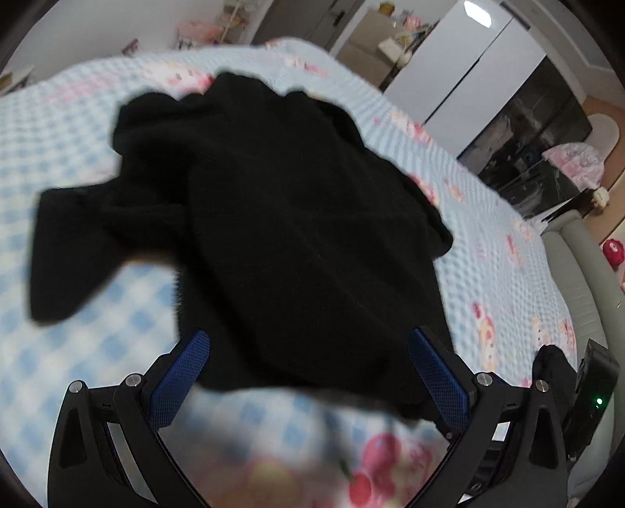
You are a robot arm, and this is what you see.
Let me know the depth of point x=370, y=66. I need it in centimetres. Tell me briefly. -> The range from the camera to point x=370, y=66 is 145.7cm.
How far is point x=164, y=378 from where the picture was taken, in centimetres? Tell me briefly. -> Point x=164, y=378 has a depth from the camera of 6.5cm.
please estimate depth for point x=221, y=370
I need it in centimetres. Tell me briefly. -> The range from the camera to point x=221, y=370 is 12.8cm.
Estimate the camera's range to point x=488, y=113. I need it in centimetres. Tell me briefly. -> The camera sees point x=488, y=113 at a depth of 124.3cm.
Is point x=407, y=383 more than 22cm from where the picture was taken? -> No
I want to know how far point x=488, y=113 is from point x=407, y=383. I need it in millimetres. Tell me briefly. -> Measured in 3D, the distance from point x=488, y=113 to point x=407, y=383 is 2173mm.
